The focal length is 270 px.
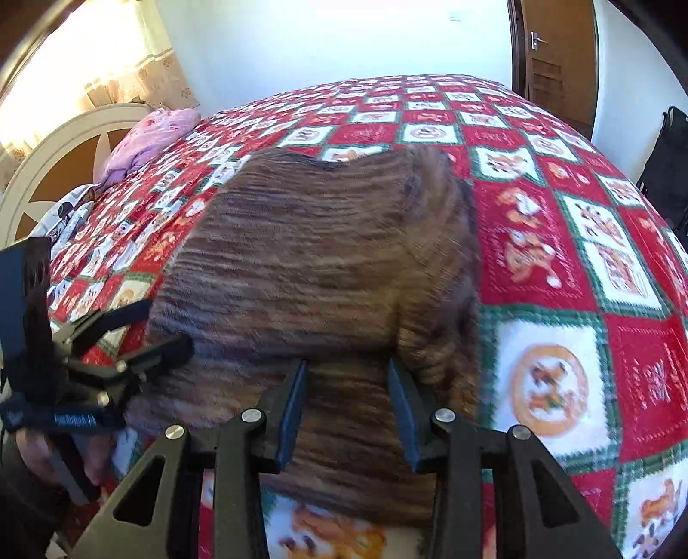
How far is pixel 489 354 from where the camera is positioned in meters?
0.119

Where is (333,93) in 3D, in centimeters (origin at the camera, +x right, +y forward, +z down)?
(-3.8, 61.0, -59.3)

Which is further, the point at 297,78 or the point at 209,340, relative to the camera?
the point at 297,78

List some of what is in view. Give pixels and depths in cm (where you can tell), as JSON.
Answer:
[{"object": "garment", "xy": [318, 257], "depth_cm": 15.0}, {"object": "white headboard", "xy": [56, 150]}, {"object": "pink cloth", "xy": [150, 137], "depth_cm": 81.7}]

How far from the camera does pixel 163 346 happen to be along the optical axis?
0.127m

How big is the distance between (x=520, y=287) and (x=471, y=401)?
0.266 feet

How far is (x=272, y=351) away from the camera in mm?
127

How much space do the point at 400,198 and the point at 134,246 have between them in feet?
1.208

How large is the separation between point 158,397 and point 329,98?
73.9 cm

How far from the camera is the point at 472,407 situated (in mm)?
99

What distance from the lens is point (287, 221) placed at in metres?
0.174

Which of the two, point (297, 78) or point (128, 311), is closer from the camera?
point (128, 311)

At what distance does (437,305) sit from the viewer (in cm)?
11.1

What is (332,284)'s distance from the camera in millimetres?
138

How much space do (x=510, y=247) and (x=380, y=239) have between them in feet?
0.308

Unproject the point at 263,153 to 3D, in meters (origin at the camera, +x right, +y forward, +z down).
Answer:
(-0.081, 0.222, -0.139)

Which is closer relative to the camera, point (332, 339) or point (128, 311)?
point (332, 339)

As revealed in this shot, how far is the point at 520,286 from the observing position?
0.449 ft
